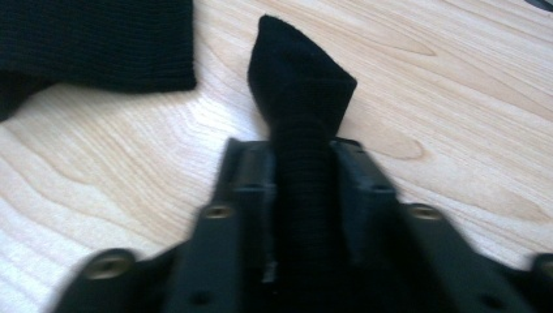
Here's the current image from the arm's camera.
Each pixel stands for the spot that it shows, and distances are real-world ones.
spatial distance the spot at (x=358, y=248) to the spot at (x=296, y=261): 1.6 cm.
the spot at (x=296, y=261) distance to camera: 7.5 cm.
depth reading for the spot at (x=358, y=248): 7.4 cm.
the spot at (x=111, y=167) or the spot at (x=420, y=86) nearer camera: The spot at (x=111, y=167).
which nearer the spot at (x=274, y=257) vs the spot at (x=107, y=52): The spot at (x=274, y=257).
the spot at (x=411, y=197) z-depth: 11.5 cm.
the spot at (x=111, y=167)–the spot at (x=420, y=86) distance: 14.9 cm.
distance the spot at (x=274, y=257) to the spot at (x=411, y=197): 6.8 cm.
